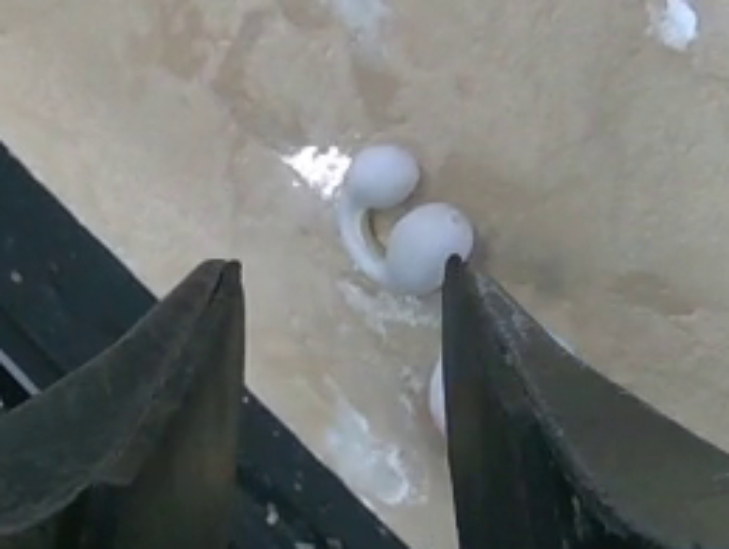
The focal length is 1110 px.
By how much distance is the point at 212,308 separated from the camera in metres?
0.123

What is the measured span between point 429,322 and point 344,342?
1.7 centimetres

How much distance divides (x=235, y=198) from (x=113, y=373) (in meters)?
0.123

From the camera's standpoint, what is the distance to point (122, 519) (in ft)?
0.241

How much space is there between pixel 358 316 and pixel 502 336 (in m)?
0.106

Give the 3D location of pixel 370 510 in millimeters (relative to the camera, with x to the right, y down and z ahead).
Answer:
(1, 45, 221)

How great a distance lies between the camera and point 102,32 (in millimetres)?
228

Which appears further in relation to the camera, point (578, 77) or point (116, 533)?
point (578, 77)

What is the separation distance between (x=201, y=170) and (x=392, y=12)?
0.051 metres

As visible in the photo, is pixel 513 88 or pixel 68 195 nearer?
pixel 513 88

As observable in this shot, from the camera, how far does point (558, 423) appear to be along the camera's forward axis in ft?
0.296

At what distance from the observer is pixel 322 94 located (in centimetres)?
21.6

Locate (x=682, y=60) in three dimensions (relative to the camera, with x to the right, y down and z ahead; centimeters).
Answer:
(5.7, -3.8, 19.5)

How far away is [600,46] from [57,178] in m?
0.116

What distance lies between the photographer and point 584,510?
0.229 feet

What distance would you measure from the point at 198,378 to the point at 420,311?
11.2 cm

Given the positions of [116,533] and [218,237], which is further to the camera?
[218,237]

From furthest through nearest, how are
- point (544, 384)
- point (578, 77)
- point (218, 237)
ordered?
point (218, 237)
point (578, 77)
point (544, 384)

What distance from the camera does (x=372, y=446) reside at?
219 mm

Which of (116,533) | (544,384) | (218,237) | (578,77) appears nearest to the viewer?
(116,533)

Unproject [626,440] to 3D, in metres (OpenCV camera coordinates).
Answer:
(0.020, 0.013, 0.087)

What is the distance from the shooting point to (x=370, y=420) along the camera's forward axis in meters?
0.219

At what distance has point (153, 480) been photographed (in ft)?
0.278
